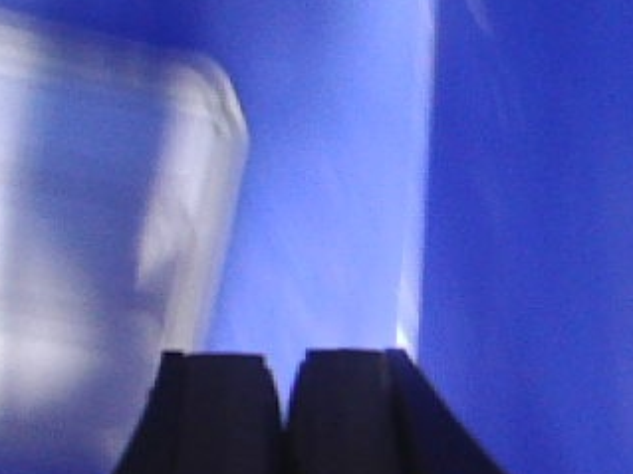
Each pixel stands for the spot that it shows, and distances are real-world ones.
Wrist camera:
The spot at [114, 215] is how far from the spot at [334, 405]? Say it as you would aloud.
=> Twenty-six centimetres.
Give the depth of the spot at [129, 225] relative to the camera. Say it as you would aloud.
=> Thirty-five centimetres.
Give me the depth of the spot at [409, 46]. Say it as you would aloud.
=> Thirty-eight centimetres.
